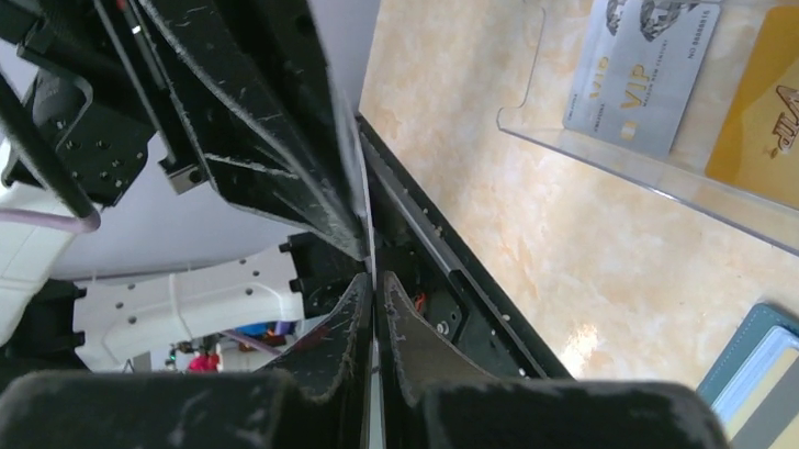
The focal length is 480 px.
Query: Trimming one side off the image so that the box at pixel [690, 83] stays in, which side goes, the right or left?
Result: left
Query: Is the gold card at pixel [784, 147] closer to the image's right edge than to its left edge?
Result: yes
